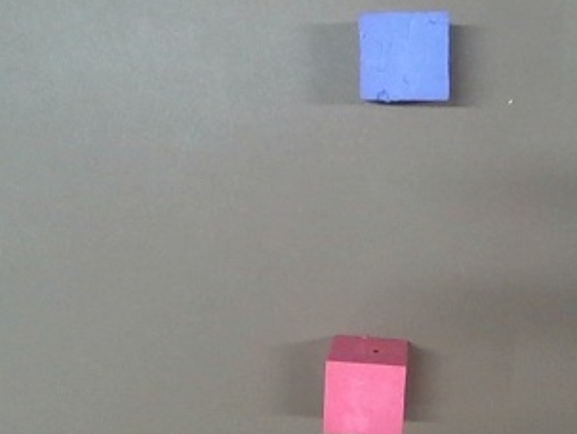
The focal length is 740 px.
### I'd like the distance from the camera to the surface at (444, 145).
56.3 cm from the camera.

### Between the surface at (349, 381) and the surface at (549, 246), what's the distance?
~18.9 cm

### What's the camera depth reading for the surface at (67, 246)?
I'd estimate 62.4 cm.

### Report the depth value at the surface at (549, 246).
Roughly 56.2 cm from the viewpoint.

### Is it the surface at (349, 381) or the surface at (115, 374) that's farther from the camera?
It's the surface at (115, 374).

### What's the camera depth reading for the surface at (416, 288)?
Maybe 58.4 cm.

